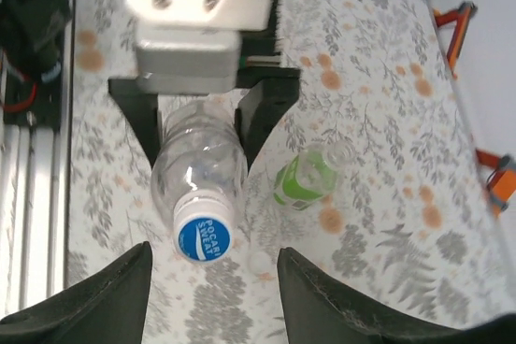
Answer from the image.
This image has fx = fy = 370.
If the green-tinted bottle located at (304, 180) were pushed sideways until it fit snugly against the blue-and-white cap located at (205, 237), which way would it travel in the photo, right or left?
left
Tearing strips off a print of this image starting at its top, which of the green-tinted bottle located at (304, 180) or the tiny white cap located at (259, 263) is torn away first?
the green-tinted bottle
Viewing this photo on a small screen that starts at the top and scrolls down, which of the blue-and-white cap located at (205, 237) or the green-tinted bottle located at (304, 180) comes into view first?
the green-tinted bottle
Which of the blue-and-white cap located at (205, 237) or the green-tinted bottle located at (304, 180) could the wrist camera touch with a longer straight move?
the green-tinted bottle
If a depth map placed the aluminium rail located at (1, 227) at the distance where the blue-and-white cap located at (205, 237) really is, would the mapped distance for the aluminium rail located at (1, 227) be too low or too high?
too low
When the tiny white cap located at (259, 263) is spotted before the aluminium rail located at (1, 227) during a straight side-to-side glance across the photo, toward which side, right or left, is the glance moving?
left
